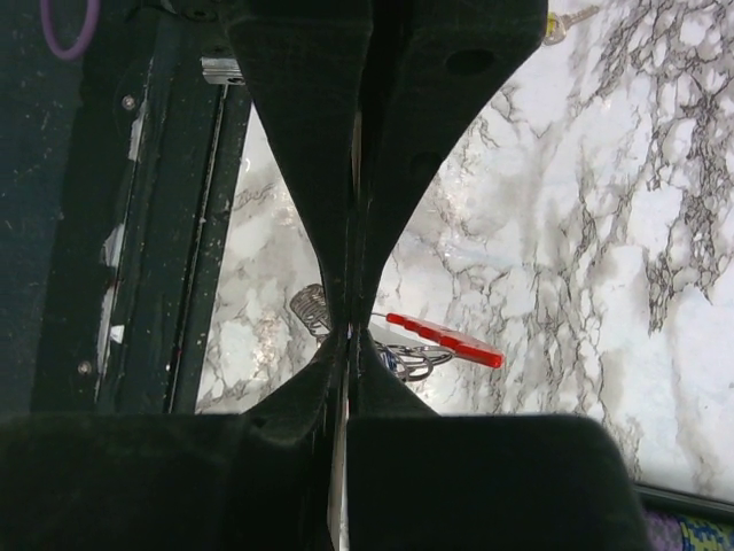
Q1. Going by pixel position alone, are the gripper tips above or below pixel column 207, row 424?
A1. above

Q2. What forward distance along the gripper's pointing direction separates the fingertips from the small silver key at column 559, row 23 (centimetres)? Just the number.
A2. 32.7

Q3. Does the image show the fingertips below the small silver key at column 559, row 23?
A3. yes

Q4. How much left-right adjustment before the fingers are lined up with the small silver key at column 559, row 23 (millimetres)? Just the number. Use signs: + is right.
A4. 170

